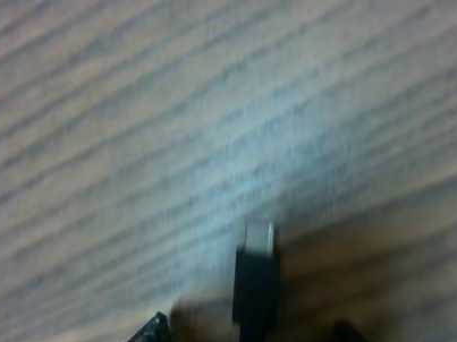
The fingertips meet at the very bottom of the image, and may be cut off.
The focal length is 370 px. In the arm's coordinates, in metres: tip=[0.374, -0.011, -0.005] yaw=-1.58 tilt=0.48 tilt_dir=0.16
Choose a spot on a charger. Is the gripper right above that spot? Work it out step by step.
Charger: pixel (256, 278)
Spot straight below the gripper: (258, 335)
Offset right in the picture ~ 0.000 m
Offset up in the picture ~ 0.015 m
Picture right, in the arm's axes = (cos(yaw), sin(yaw)) = (cos(-1.58), sin(-1.58)) = (-0.009, -1.000)
Picture up, in the arm's axes = (-sin(yaw), cos(yaw)) = (1.000, -0.009)
Move = offset right * picture right + offset up * picture up = 0.000 * (-0.009, -1.000) + 0.015 * (1.000, -0.009) = (0.015, 0.000) m
Target = tip + move = (0.374, -0.011) + (0.015, 0.000) = (0.389, -0.011) m
Distance to move = sqrt(0.015**2 + 0.000**2) = 0.015 m
Lined up (within 0.02 m)? 0.015 < 0.02, so yes
